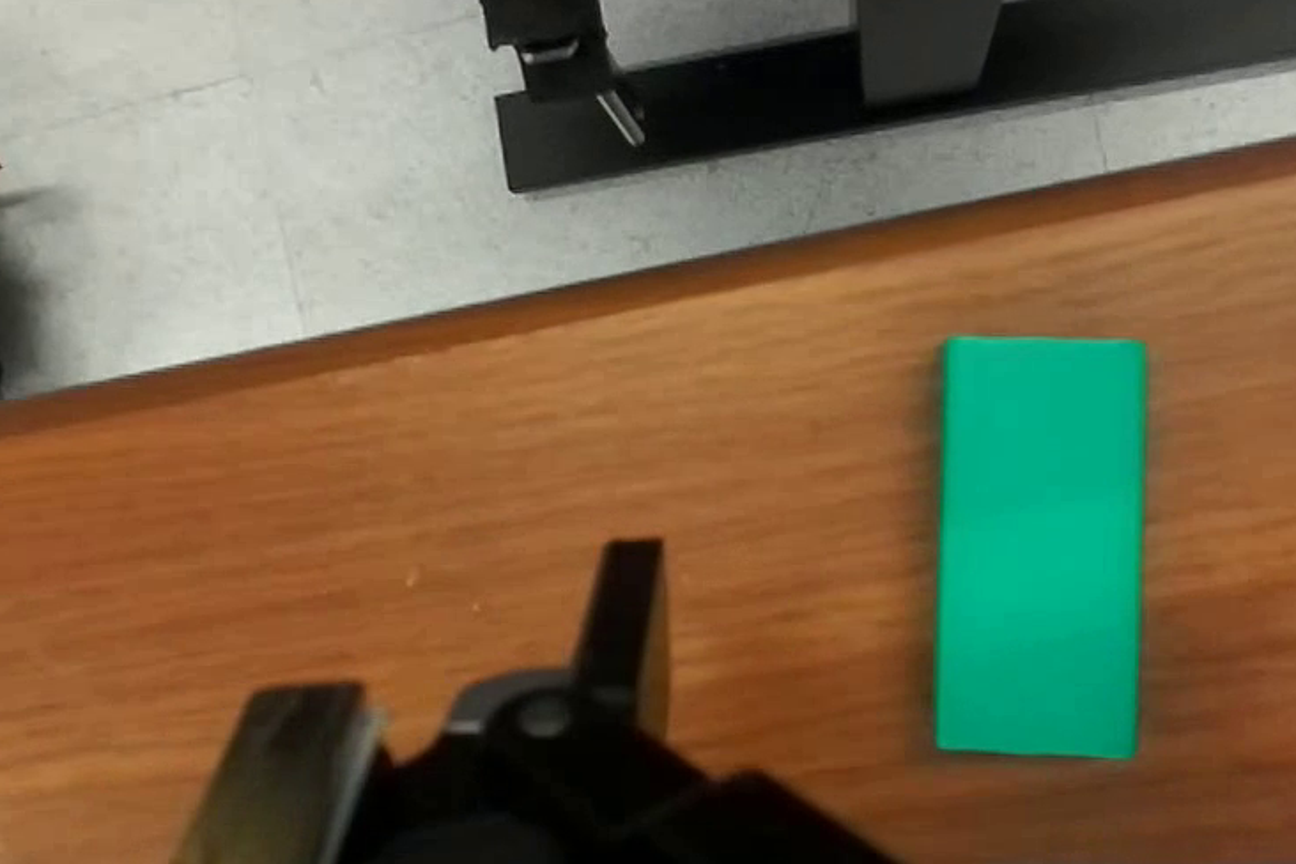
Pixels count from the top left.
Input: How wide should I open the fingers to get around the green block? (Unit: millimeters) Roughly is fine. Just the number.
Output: 31
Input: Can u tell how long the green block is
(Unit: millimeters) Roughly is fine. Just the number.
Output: 65
